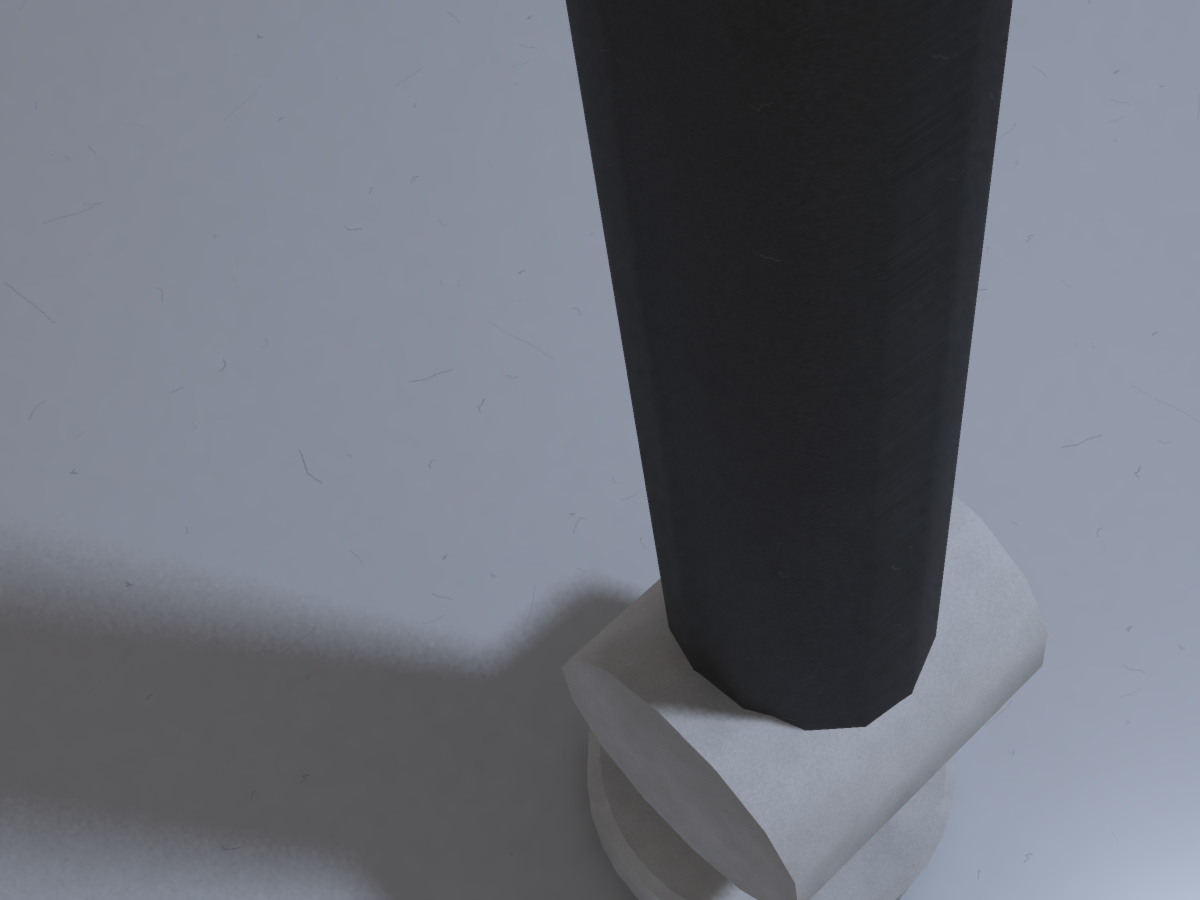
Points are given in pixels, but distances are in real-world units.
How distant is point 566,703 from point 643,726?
0.511ft

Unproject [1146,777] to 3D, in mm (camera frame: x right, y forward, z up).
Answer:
(193, 619, -116)

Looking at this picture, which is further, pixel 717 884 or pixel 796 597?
pixel 717 884

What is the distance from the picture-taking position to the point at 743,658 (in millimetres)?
427

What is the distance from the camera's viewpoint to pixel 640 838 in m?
0.573

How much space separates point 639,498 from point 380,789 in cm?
14.5

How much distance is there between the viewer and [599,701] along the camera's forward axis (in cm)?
49.6

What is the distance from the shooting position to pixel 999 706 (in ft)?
1.641

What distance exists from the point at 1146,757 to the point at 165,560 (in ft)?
1.189

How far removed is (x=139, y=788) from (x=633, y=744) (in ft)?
0.684

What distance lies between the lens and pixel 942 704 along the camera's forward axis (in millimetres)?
474

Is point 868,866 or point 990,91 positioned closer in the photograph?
point 990,91

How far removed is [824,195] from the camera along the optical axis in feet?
0.915

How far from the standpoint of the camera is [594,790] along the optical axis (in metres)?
0.582

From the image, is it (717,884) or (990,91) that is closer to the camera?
(990,91)

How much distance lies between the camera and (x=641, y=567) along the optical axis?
25.63 inches

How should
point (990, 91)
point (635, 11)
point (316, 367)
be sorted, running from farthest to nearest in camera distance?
1. point (316, 367)
2. point (990, 91)
3. point (635, 11)

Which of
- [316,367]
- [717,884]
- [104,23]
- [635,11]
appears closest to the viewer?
[635,11]

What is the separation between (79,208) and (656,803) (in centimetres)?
36.1

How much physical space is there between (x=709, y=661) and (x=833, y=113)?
0.685 feet

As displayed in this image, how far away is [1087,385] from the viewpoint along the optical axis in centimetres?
68.5

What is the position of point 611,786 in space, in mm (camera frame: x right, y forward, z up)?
(4, 580, -111)

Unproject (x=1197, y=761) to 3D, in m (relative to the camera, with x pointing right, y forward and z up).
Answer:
(0.212, 0.621, -0.110)
